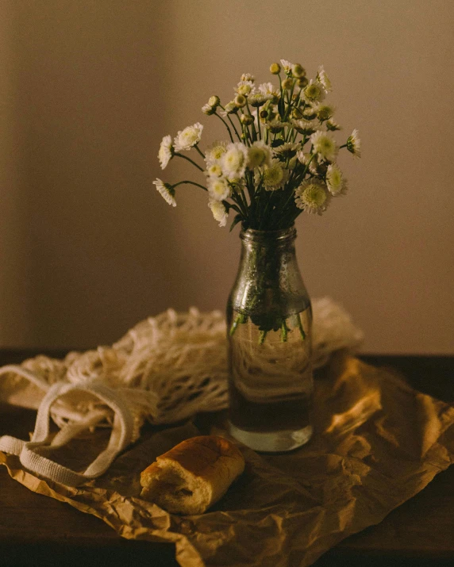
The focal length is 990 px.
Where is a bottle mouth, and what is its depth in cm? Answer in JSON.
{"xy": [268, 235], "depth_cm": 89.0}
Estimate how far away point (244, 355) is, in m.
0.938
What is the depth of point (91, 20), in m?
1.276
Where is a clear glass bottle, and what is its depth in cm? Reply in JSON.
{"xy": [270, 346], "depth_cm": 92.7}
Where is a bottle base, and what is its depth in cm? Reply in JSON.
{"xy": [272, 438], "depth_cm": 95.7}
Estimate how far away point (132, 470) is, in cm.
92.8
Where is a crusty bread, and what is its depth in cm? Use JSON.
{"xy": [192, 474], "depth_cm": 86.6}
